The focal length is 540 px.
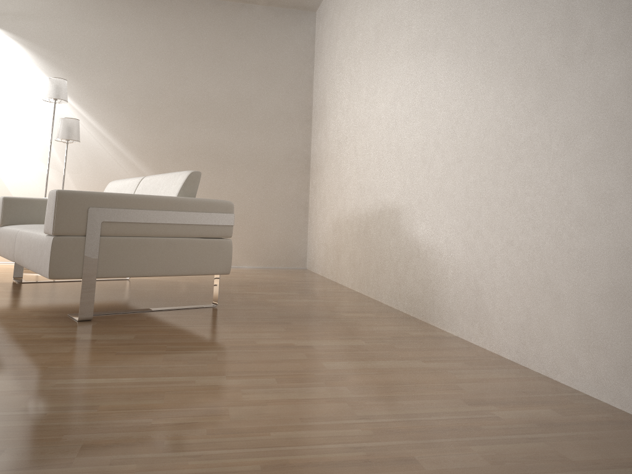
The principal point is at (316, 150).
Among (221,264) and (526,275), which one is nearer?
(526,275)

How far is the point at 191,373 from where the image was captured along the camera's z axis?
1.65 meters

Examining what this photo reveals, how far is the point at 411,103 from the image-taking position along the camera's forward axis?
10.1 ft

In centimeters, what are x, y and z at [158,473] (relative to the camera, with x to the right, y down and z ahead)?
(-29, 60, 100)

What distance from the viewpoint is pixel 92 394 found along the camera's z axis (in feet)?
4.69

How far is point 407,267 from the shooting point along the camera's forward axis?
2.98 meters

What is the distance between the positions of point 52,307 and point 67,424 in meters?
1.71

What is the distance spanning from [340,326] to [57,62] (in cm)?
425

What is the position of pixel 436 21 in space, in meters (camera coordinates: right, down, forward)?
(0.62, -0.67, 2.81)

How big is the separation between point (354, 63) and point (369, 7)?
48 cm

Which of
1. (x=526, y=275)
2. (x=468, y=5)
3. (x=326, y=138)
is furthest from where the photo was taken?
(x=326, y=138)

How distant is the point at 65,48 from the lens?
5.38m

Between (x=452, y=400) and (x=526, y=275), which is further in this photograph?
(x=526, y=275)

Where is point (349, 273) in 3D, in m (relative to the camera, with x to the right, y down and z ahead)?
(0.25, 0.93, 4.09)

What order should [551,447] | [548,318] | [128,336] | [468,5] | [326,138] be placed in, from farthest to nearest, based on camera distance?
[326,138] → [468,5] → [128,336] → [548,318] → [551,447]

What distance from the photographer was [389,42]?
3.51 meters

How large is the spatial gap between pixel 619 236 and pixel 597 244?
0.09 m

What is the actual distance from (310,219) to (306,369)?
12.7ft

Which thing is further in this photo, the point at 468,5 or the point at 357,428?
the point at 468,5

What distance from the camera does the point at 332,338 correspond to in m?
2.23

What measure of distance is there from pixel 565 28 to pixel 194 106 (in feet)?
14.2

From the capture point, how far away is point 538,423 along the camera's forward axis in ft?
4.36

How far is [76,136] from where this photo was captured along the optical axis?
4.71m
